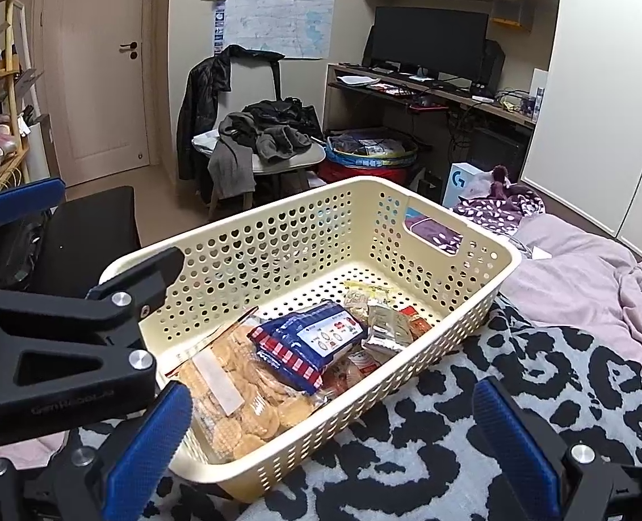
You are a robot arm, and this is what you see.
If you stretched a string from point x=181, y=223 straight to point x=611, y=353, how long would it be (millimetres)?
1911

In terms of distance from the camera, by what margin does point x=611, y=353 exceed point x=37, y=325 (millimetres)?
154

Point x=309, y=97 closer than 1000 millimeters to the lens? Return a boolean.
false

